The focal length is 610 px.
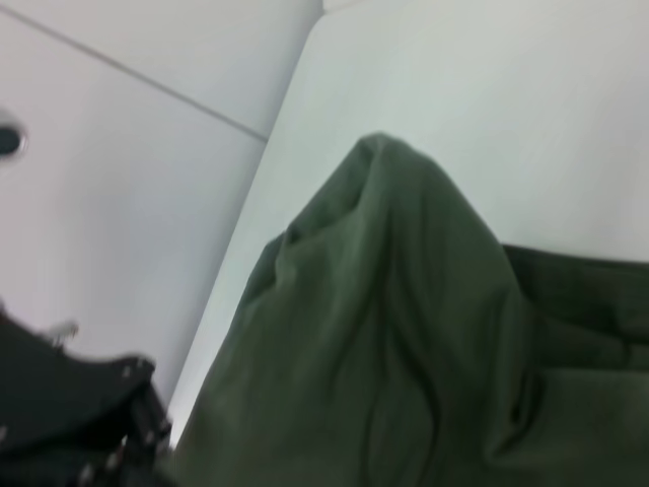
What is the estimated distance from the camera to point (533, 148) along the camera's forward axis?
38.3 cm

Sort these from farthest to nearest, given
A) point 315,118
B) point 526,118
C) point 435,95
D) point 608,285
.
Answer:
1. point 315,118
2. point 435,95
3. point 526,118
4. point 608,285

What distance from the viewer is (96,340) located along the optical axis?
0.71m

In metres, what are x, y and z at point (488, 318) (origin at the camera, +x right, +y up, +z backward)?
(0.082, -0.038, -0.322)

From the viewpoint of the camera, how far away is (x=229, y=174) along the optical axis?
75.4cm

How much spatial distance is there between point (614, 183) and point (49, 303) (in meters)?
0.58

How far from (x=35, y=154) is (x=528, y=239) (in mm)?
517

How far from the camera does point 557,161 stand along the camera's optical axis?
36.4 cm

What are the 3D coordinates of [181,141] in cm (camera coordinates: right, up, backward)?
(-17.4, 12.2, -71.8)

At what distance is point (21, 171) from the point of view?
64.1cm

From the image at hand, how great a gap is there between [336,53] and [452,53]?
0.691 feet

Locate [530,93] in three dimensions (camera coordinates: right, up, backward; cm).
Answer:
(12.9, 9.9, -40.1)

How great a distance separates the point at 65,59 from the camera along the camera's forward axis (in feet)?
2.12

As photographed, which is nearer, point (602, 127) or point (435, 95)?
point (602, 127)

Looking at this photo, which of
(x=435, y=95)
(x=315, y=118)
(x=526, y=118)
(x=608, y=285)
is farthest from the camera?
(x=315, y=118)

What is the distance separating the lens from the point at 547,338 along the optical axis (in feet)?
1.02

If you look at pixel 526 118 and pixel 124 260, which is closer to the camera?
pixel 526 118

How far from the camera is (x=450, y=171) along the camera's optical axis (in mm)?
442

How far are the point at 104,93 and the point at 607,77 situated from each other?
51.6 centimetres

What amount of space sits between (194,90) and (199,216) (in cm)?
14.7

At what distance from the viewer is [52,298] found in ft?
2.22

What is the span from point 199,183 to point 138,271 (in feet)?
0.41

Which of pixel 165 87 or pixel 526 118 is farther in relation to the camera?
pixel 165 87
